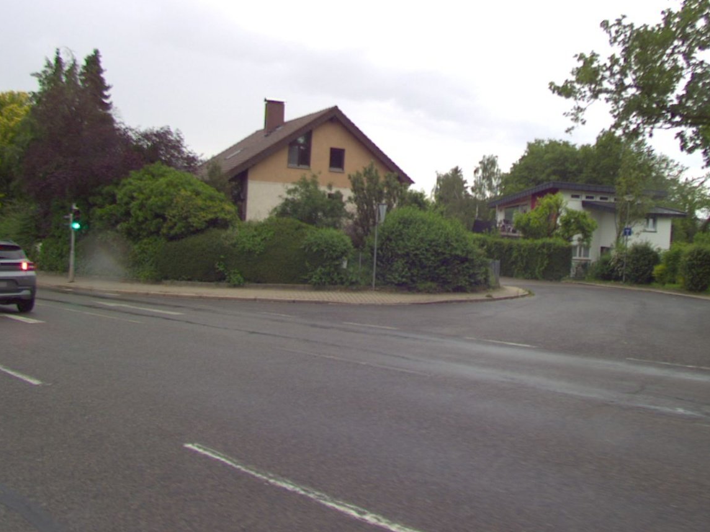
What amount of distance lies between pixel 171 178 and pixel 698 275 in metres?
24.2

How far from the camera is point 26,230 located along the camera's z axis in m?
33.4

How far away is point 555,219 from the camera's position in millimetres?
43430

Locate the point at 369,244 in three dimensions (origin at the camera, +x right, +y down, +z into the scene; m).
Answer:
(0.62, -0.85, 25.28)

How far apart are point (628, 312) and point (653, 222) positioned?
28.4 metres

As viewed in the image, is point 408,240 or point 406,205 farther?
point 406,205

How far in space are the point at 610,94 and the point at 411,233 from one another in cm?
789

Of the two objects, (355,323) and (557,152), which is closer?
(355,323)

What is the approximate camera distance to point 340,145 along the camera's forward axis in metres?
35.6

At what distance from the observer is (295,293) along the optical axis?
20.8m

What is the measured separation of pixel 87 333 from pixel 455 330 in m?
6.54

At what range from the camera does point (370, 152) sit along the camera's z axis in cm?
3600

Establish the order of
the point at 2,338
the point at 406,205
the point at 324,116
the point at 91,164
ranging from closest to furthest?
1. the point at 2,338
2. the point at 406,205
3. the point at 91,164
4. the point at 324,116

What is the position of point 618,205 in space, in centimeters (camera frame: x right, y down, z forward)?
(1604, -356, 3647)

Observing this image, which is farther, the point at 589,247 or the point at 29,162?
the point at 589,247

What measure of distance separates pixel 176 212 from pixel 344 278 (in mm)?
7093

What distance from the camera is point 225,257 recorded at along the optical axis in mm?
21858

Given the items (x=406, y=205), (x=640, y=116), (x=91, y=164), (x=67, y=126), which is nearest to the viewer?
(x=640, y=116)

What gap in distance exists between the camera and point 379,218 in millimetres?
24927

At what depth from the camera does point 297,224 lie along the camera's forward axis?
21.9 m

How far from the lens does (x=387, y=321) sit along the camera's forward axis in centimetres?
1410

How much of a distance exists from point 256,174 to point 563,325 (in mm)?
23077

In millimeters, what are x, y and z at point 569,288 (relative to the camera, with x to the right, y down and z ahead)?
(11290, 1181, 31961)
